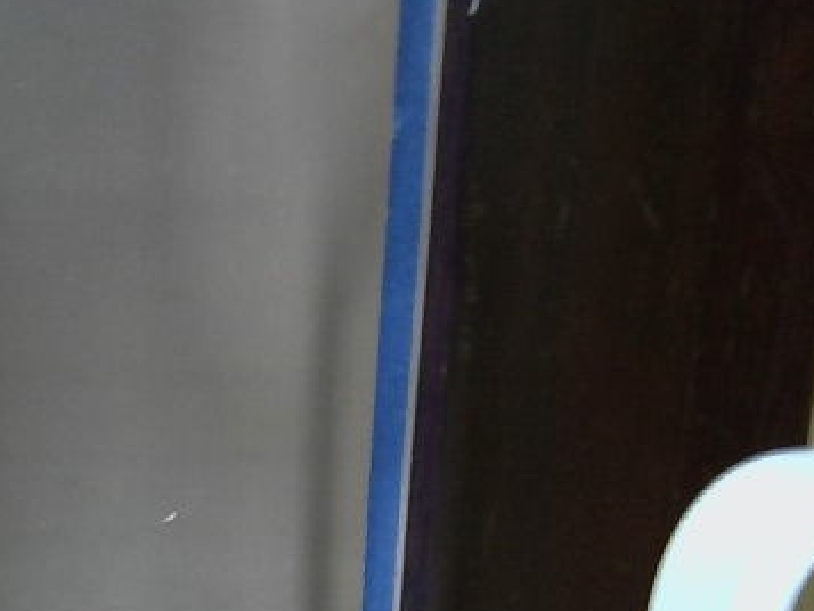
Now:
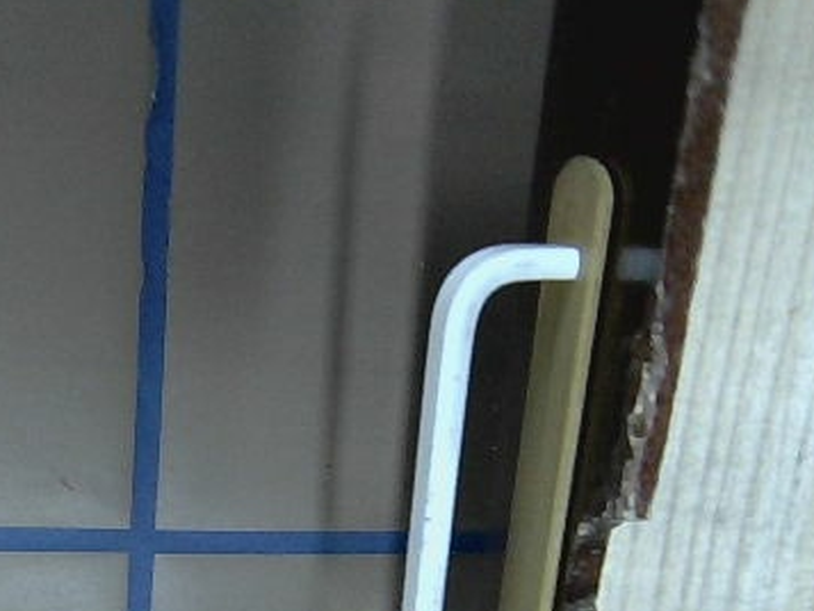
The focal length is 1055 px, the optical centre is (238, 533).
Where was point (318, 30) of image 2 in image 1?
out of view
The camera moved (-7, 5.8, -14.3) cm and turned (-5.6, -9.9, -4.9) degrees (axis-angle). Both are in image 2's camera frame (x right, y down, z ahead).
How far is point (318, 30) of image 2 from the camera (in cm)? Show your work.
In image 1: out of view, so can't triangulate
Depth by eye ≈ 37.1 cm
